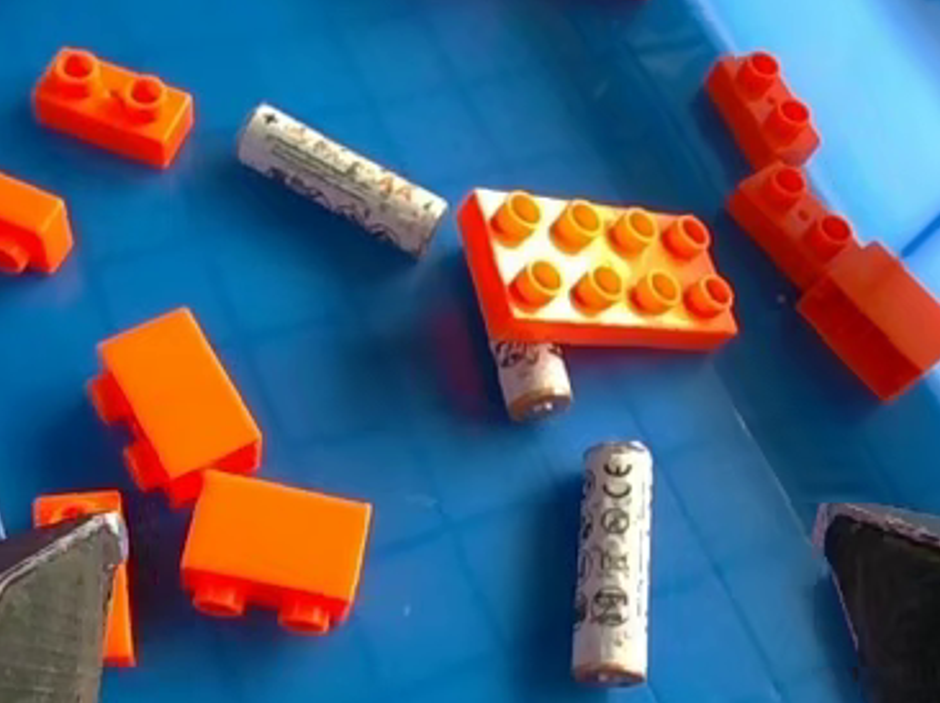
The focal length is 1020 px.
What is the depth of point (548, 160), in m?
0.234
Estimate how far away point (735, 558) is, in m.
0.198
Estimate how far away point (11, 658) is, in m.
0.075
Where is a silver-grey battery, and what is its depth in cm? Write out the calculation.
Position in the image: (535, 378)
Edges: (526, 346), (541, 416)
Size in pixels = √((541 − 526)² + (416 − 346)²) = 72 px
Real size ≈ 1.4 cm
Distance from the camera = focal length × real size ÷ size in pixels = 1020 × 1.4 ÷ 72 = 19.8 cm
